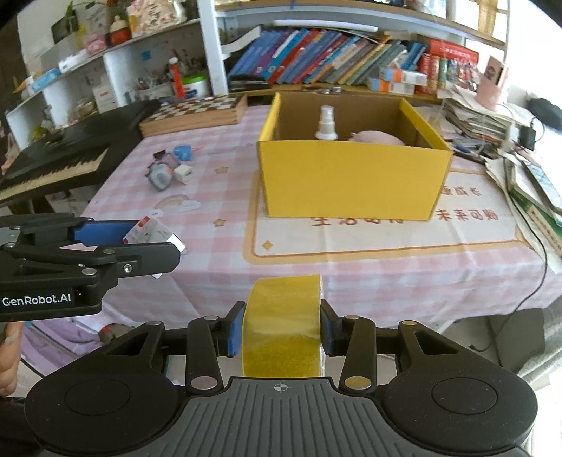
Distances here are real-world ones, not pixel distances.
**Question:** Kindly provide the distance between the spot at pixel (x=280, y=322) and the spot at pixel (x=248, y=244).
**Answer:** About 0.225 metres

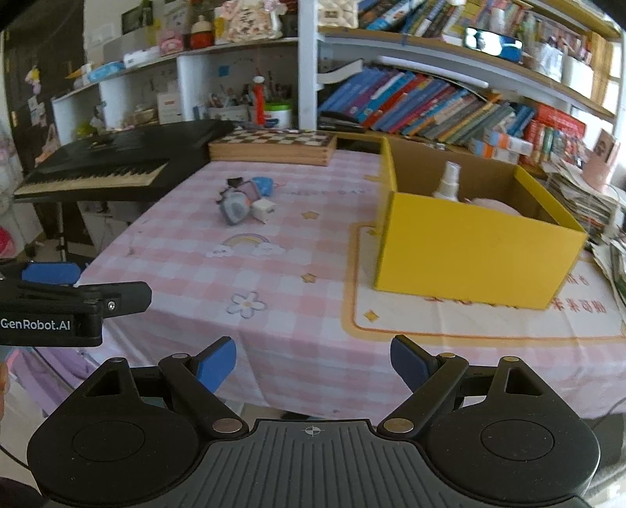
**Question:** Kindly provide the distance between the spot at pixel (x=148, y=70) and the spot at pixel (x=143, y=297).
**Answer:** About 1.261 metres

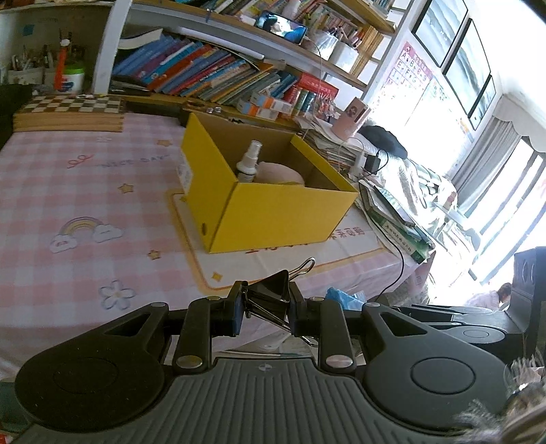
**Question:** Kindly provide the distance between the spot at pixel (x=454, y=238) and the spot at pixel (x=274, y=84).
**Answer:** About 2.268 metres

